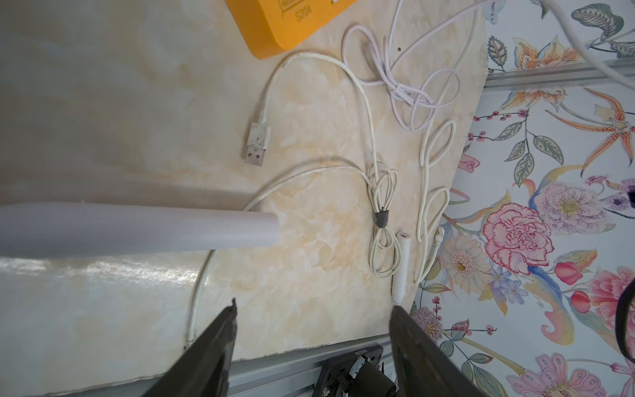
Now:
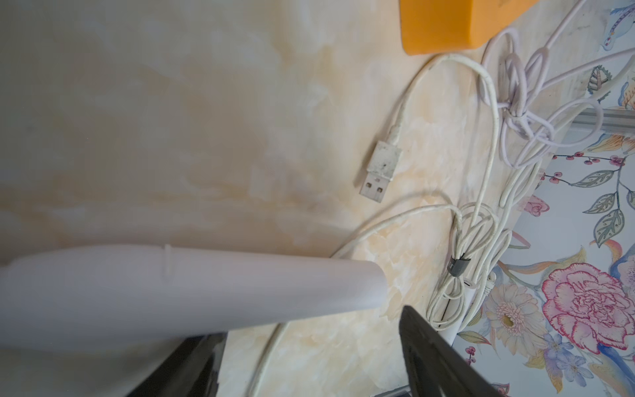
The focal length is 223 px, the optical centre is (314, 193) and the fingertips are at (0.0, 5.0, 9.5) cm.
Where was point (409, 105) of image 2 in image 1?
[272, 94]
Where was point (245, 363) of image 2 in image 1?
[180, 300]
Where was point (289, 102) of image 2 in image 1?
[161, 104]
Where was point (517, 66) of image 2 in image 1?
[374, 51]
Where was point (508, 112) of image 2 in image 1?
[387, 87]
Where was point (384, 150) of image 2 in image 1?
[255, 128]
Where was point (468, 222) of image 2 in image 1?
[375, 179]
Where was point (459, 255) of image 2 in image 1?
[378, 208]
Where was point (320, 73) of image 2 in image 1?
[182, 83]
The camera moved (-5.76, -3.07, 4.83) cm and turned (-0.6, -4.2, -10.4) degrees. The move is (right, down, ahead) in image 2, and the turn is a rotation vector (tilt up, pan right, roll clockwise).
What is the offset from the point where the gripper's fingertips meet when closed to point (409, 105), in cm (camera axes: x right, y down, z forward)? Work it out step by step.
In image 1: (272, 94)
Lens distortion: small
Without the rotation = (272, 94) rotated by (0.6, 4.2, 10.4) degrees = (307, 88)
Shift in x = 307 - 409 = -102 px
Pixels from centre = 307 - 314 = -7 px
Depth = (focal length * move right - pixels from centre * move ahead) / shift = (223 * (-5.76) - (-7) * 4.83) / (-102) = (-1284.48 - (-33.81)) / (-102) = -1250.67 / (-102) = 12.3 cm
Right of the camera ~ 5.2 cm
Down from the camera ~ -4.5 cm
From the fingertips = (right, down, depth) - fingertips = (5.2, -4.5, 12.3) - (0.0, 5.0, 9.5) = (5.2, -9.5, 2.8) cm
Between the fingers? no
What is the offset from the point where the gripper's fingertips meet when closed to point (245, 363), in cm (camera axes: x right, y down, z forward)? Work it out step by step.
In image 1: (180, 300)
Lens distortion: small
Without the rotation = (180, 300) rotated by (0.6, 4.2, 10.4) degrees = (186, 269)
Shift in y = 269 - 363 = -94 px
Pixels from centre = 269 - 193 = 76 px
Depth = (focal length * move down - pixels from centre * move ahead) / shift = (223 * (-3.07) - 76 * 4.83) / (-94) = (-684.61 - 367.08) / (-94) = -1051.69 / (-94) = 11.2 cm
Right of the camera ~ -3.5 cm
Down from the camera ~ 8.0 cm
From the fingertips = (right, down, depth) - fingertips = (-3.5, 8.0, 11.2) - (0.0, 5.0, 9.5) = (-3.5, 3.0, 1.7) cm
Between the fingers? no
